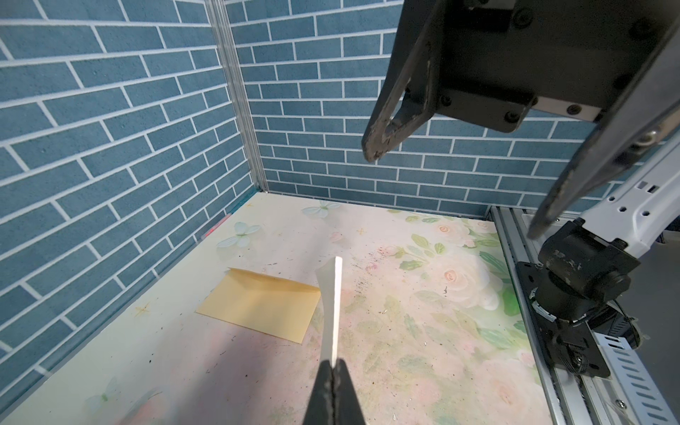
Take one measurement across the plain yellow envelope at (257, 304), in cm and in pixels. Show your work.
Real span: about 10.9 cm
Edges: (250, 328), (266, 275)
Apparent span = sqrt((266 - 250)^2 + (328 - 275)^2) = 55 px
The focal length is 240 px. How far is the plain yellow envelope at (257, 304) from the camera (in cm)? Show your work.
Depth = focal length * real span / apparent span = 240 * 10.9 / 55 = 47.6 cm
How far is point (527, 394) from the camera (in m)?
0.320
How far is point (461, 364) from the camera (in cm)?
35.4
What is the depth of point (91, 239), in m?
0.434
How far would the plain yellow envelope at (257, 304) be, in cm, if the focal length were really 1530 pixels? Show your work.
Depth = focal length * real span / apparent span = 1530 * 10.9 / 55 = 303.2 cm
